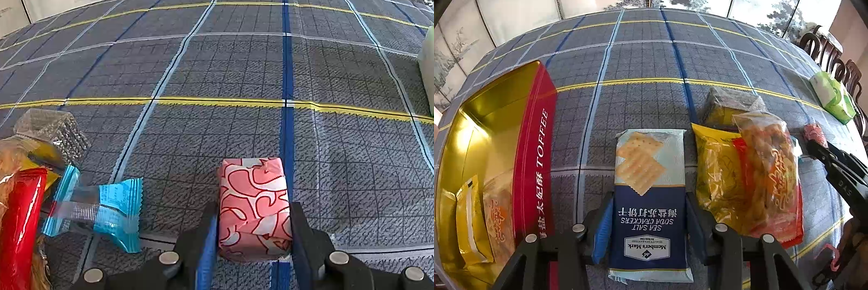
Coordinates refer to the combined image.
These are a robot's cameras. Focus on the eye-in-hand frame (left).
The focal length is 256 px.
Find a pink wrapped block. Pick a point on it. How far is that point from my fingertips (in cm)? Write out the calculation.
Where the fingertips would meet: at (253, 212), depth ≈ 12.9 cm
Pink wrapped block: at (254, 208), depth ≈ 10.7 cm
Forward = object depth − fingertip depth = 10.7 − 12.9 = -2.2 cm
Right of the fingertips ≈ 0.0 cm
Down from the fingertips ≈ -0.8 cm
Straight-line distance = √(forward² + right² + down²) = √((-2.2)² + 0.0² + (-0.8)²) = 2.3 cm
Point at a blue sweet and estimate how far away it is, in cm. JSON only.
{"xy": [103, 214], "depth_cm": 10.7}
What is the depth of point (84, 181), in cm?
14.2
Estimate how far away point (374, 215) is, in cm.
12.3
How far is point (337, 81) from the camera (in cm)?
19.9
